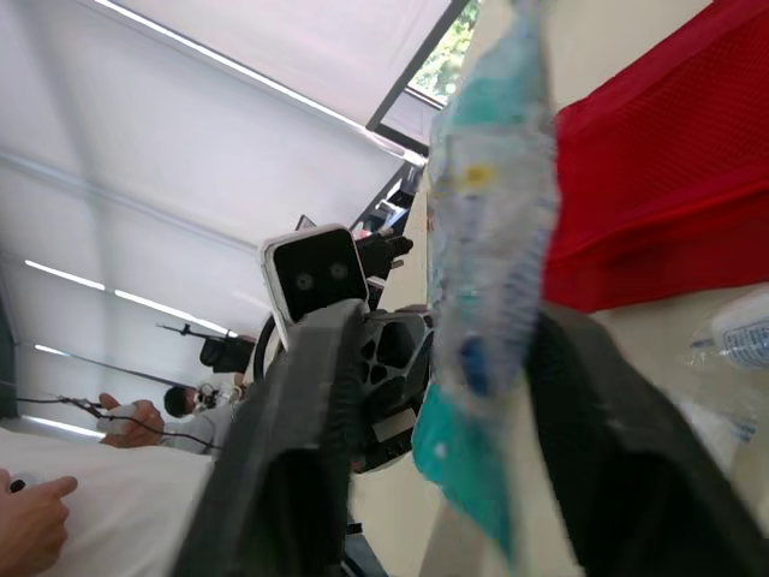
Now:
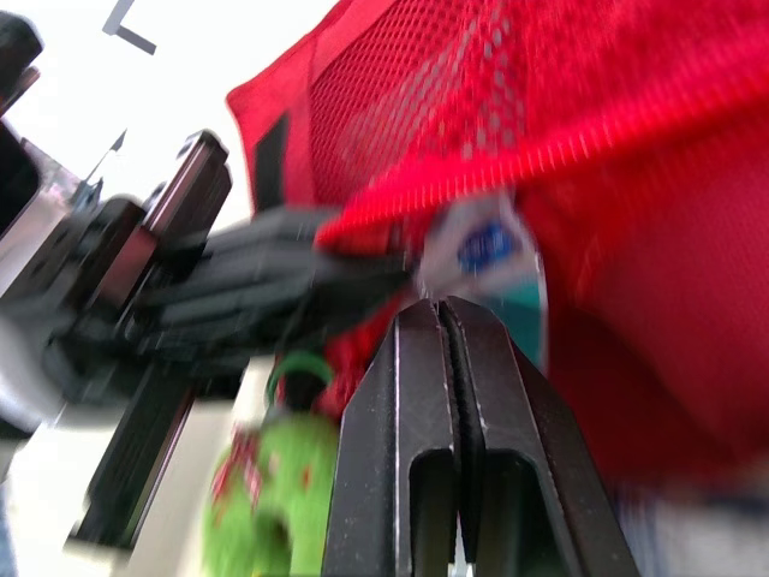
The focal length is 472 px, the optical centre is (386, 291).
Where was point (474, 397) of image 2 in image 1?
on the gripper
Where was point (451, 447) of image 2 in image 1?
on the gripper
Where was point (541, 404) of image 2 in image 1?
on the gripper
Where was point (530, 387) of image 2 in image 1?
on the gripper
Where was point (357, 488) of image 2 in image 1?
on the gripper
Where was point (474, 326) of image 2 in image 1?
on the gripper
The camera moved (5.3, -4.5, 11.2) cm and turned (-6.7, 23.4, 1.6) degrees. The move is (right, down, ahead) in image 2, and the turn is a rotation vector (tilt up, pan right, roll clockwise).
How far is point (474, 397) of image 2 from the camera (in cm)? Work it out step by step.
In image 1: it moves with the camera, so can't triangulate
Depth ≈ 6.3 cm
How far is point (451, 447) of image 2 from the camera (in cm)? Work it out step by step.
In image 1: it moves with the camera, so can't triangulate
Depth ≈ 5.6 cm
